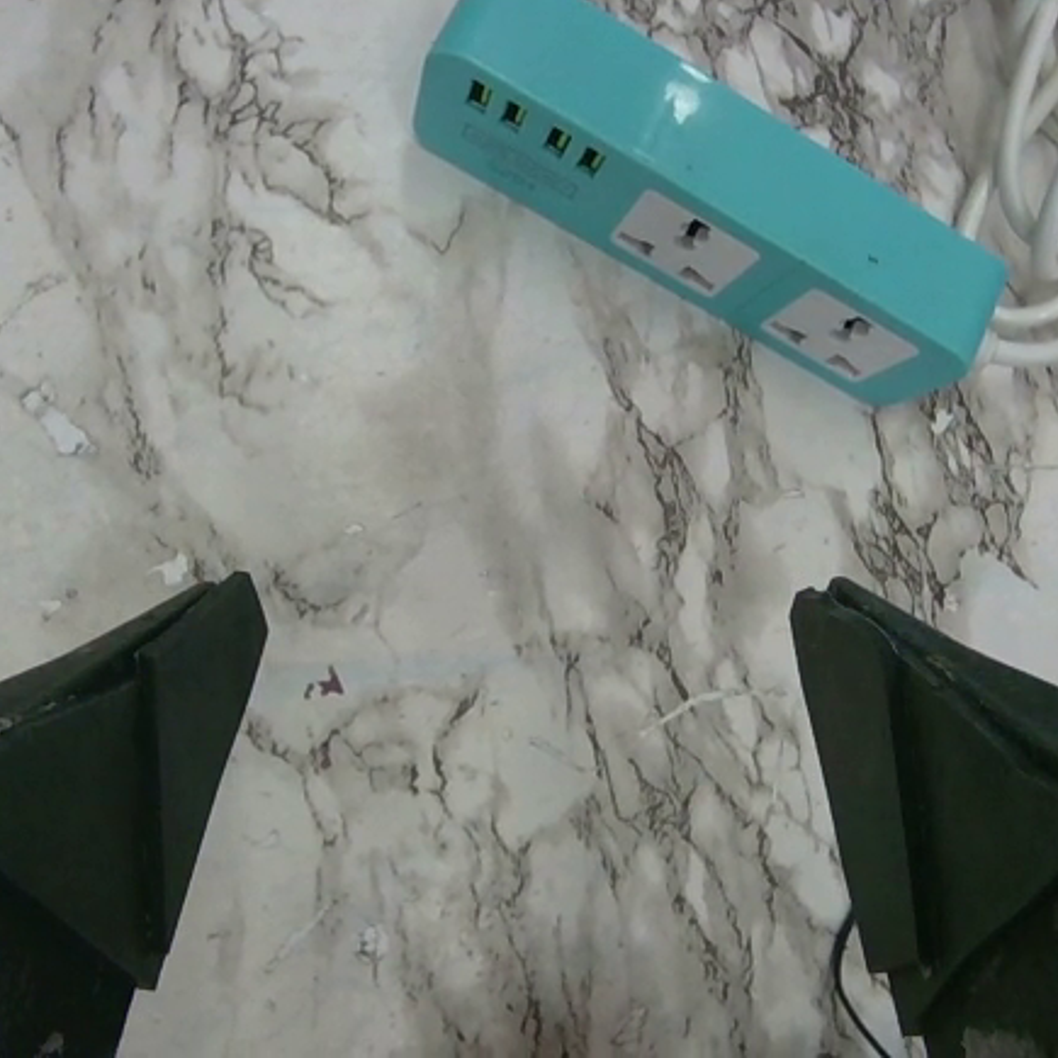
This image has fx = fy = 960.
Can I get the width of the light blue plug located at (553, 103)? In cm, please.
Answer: The breadth of the light blue plug located at (553, 103) is about 5.3 centimetres.
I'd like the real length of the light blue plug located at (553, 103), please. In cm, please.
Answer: The actual length of the light blue plug located at (553, 103) is close to 15.3 centimetres.
